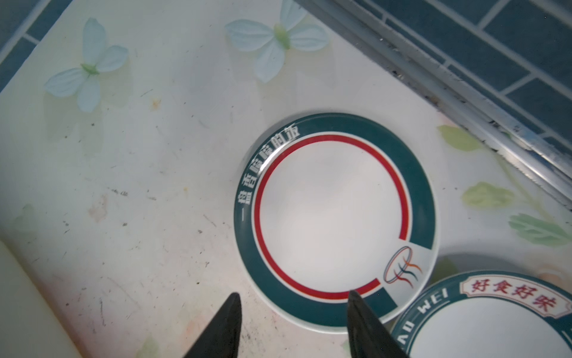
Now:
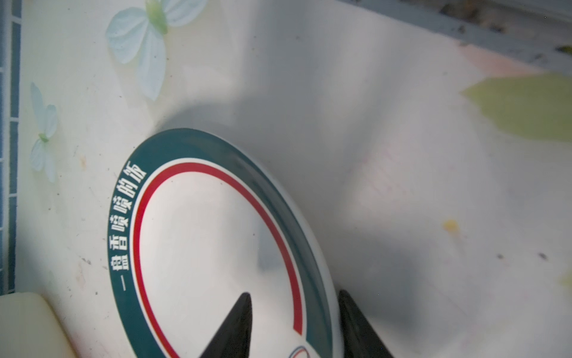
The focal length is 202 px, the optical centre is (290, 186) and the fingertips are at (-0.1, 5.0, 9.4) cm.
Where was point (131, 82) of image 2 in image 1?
[244, 64]
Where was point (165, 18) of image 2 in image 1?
[289, 41]
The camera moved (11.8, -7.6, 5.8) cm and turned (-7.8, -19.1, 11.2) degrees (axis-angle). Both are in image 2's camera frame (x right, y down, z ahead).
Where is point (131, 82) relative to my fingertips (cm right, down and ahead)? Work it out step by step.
Match in image 1: (244, 64)
Lens distortion: small
With the camera's turn undone = (244, 64) rotated by (7.8, 19.1, -11.2) degrees = (284, 35)
Parallax in x = 284 - 131 = 153 px
Pixels from centre = 284 - 290 = -6 px
Depth = (focal length · move right - pixels from centre · move ahead) / parallax = (202 · 11.8 - (-6) · 5.8) / 153 = (2383.6 - (-34.8)) / 153 = 2418.4 / 153 = 15.8 cm
Right of the camera ≈ -12.5 cm
Down from the camera ≈ -7.7 cm
Offset = (right, down, depth) - fingertips = (-12.5, -7.7, 15.8) - (-0.1, 5.0, 9.4) = (-12.4, -12.7, 6.4) cm
If I closed now, would that point be between the fingertips? no
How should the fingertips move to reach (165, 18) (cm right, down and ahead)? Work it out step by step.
Match in image 1: (289, 41)
Lens distortion: small
With the camera's turn undone = (289, 41) rotated by (7.8, 19.1, -11.2) degrees = (326, -15)
Parallax in x = 326 - 165 = 161 px
Pixels from centre = 326 - 290 = 36 px
Depth = (focal length · move right - pixels from centre · move ahead) / parallax = (202 · 11.8 - 36 · 5.8) / 161 = (2383.6 - 208.8) / 161 = 2174.8 / 161 = 13.5 cm
Right of the camera ≈ -8.4 cm
Down from the camera ≈ -10.6 cm
Offset = (right, down, depth) - fingertips = (-8.4, -10.6, 13.5) - (-0.1, 5.0, 9.4) = (-8.3, -15.6, 4.1) cm
If I closed now, would that point be between the fingertips? no
